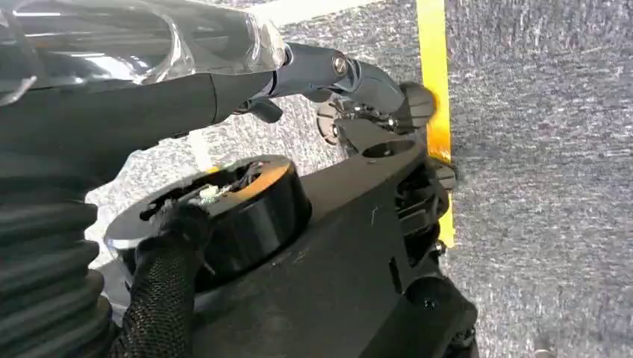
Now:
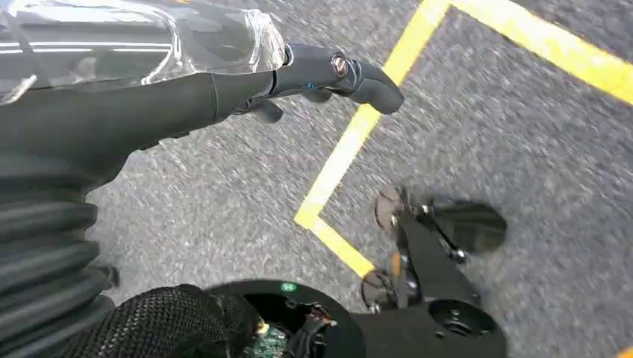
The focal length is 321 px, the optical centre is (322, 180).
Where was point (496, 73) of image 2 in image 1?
out of view
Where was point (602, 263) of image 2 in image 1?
[522, 79]
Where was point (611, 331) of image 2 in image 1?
[534, 136]
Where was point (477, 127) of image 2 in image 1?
out of view
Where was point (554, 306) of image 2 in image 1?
[489, 130]
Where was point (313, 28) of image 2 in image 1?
out of view
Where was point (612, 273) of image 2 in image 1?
[530, 85]
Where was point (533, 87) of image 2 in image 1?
out of view
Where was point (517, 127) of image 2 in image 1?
out of view
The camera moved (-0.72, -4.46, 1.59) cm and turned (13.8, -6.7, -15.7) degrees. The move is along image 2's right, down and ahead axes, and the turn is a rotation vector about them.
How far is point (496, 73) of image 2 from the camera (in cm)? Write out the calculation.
Same point in image 1: out of view, so can't triangulate
Depth by eye ≈ 34.4 cm
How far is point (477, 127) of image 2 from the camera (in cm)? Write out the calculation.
Same point in image 1: out of view, so can't triangulate
Depth by eye ≈ 35.7 cm
